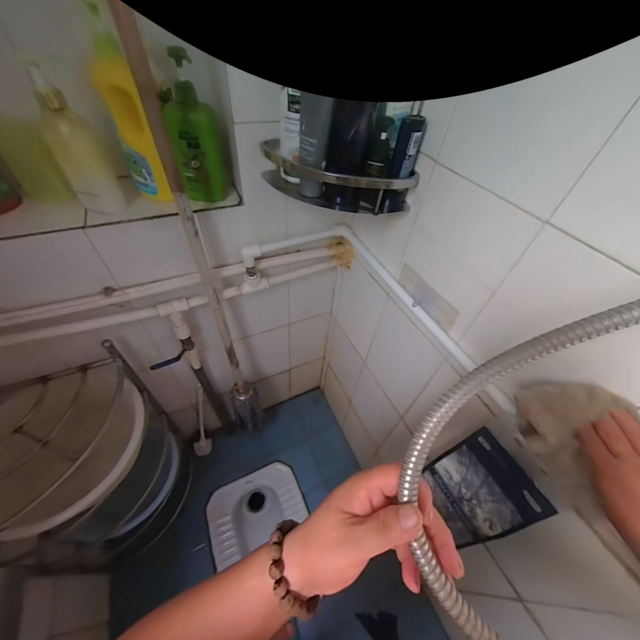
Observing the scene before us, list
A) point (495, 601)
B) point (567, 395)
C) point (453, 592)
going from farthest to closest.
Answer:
point (495, 601)
point (567, 395)
point (453, 592)

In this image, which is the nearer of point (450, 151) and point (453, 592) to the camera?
point (453, 592)

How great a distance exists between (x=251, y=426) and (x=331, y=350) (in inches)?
17.27

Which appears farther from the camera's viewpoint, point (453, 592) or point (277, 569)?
point (277, 569)

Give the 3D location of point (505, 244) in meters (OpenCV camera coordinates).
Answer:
(0.260, -0.106, 0.391)

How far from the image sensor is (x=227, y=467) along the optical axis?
47.81 inches

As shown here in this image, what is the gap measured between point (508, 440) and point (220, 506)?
1.146 metres

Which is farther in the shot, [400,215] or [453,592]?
[400,215]

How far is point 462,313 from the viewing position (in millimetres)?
491

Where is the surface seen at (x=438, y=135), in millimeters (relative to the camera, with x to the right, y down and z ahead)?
(183, -286, 434)

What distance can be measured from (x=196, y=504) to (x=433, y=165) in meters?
1.362

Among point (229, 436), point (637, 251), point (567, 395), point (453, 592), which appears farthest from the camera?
point (229, 436)

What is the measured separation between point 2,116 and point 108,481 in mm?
699

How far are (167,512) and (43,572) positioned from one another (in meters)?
0.405

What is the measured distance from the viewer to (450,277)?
491mm

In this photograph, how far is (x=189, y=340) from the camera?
0.775 meters

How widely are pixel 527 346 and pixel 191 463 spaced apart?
132.1 cm

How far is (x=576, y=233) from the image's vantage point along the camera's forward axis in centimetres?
31.4

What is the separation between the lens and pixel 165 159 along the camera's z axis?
0.456 metres

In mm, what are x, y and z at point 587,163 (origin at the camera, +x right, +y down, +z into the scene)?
(281, -164, 293)

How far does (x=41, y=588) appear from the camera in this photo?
66.8 centimetres

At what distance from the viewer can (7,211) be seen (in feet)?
1.773

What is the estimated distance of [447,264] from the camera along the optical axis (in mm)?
489
